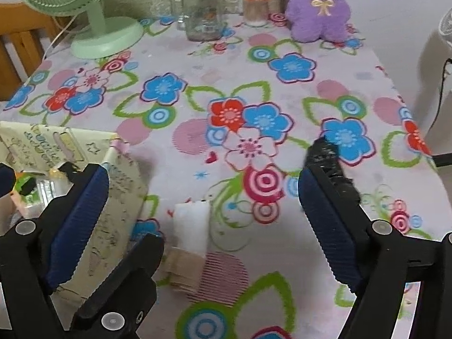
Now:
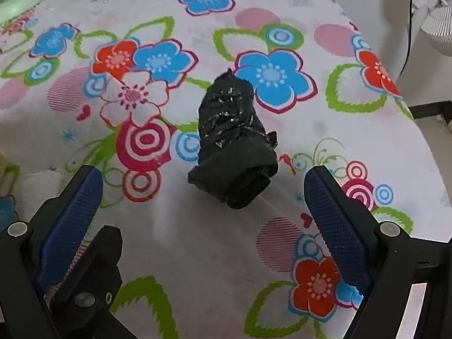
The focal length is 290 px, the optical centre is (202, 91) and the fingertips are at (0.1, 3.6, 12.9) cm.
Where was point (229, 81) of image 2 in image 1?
[324, 144]
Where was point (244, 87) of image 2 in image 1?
[334, 149]
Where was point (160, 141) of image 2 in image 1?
[276, 182]
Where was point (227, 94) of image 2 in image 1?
[325, 153]
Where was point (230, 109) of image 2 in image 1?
[327, 164]
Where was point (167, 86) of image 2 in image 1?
[274, 141]
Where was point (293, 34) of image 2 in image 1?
[359, 105]
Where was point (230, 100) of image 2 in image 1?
[327, 158]
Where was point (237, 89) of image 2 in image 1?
[331, 150]
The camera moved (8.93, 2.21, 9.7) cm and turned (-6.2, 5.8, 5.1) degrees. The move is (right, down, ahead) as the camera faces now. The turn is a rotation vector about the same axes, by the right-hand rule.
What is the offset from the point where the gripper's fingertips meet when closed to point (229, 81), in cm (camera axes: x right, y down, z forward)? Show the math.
In image 1: (324, 144)
Lens distortion: too large to triangulate
Depth ≈ 22.0 cm
Right of the camera = (x − centre x) × depth / focal length = (229 − 202) × 22.0 / 290 = 2.0 cm
Down from the camera = (y − centre y) × depth / focal length = (81 − 91) × 22.0 / 290 = -0.8 cm
Offset = (right, down, depth) − fingertips = (2.0, -0.8, 22.0) − (0.1, 3.6, 12.9) = (1.9, -4.4, 9.1) cm
Between the fingers? no
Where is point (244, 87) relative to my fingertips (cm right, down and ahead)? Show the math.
In image 1: (334, 149)
Lens distortion: too large to triangulate
Depth ≈ 21.3 cm
Right of the camera = (x − centre x) × depth / focal length = (244 − 202) × 21.3 / 290 = 3.1 cm
Down from the camera = (y − centre y) × depth / focal length = (87 − 91) × 21.3 / 290 = -0.3 cm
Offset = (right, down, depth) − fingertips = (3.1, -0.3, 21.3) − (0.1, 3.6, 12.9) = (3.0, -3.9, 8.4) cm
Between the fingers? no
